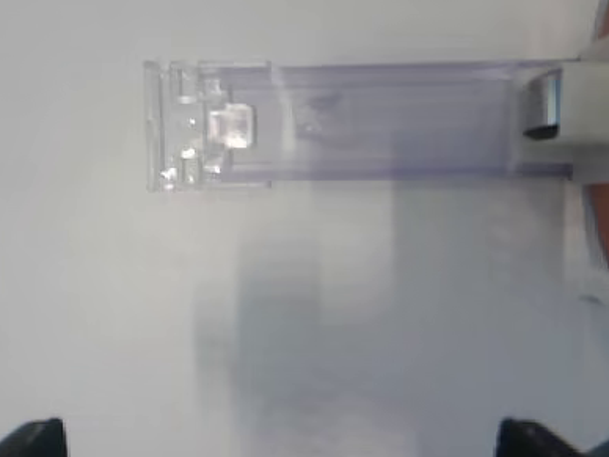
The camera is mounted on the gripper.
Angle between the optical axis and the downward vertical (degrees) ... 3
